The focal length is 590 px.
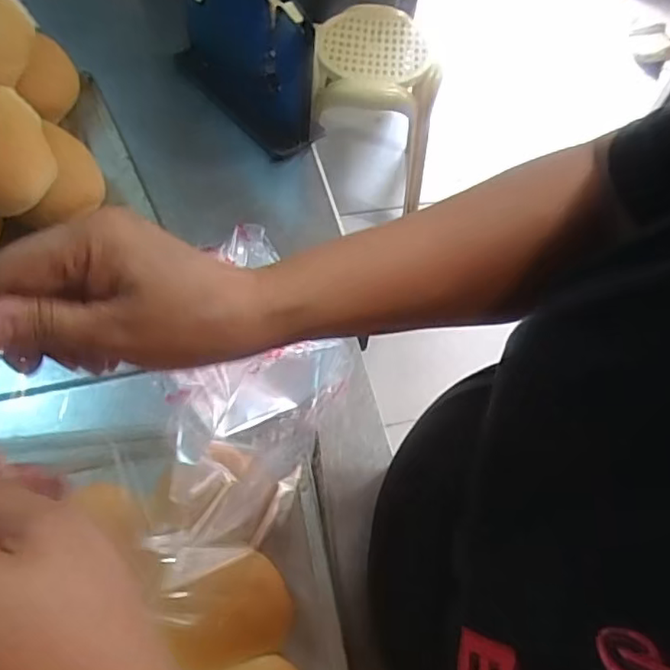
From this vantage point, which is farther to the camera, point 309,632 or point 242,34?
point 242,34

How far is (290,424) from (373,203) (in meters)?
1.124

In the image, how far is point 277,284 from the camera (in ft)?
0.839

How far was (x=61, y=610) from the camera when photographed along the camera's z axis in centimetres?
18.7

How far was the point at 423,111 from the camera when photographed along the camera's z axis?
1.283 metres

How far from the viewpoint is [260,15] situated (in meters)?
0.566

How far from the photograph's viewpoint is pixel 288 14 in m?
0.550

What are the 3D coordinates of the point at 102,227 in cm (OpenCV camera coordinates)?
(-8.9, -4.1, 22.5)

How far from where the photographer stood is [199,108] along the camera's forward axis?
2.231 ft

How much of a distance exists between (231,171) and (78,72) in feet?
0.688

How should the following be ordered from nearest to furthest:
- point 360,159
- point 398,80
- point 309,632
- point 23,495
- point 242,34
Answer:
point 23,495, point 309,632, point 242,34, point 398,80, point 360,159

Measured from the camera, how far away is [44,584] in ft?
0.618

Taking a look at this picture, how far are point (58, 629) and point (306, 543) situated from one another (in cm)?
28.5

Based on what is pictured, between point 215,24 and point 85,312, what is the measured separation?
0.516 m

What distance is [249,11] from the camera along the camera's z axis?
57.2 cm

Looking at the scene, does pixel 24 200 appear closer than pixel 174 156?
Yes

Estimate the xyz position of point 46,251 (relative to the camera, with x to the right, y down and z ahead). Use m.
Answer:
(-0.108, -0.031, 0.221)

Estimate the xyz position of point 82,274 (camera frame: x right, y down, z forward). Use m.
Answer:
(-0.095, -0.023, 0.223)

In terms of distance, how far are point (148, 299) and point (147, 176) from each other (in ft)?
1.463

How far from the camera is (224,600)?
0.375m

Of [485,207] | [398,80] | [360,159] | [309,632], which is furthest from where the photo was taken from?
[360,159]

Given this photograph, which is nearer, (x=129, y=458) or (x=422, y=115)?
(x=129, y=458)

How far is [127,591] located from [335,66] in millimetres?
1181
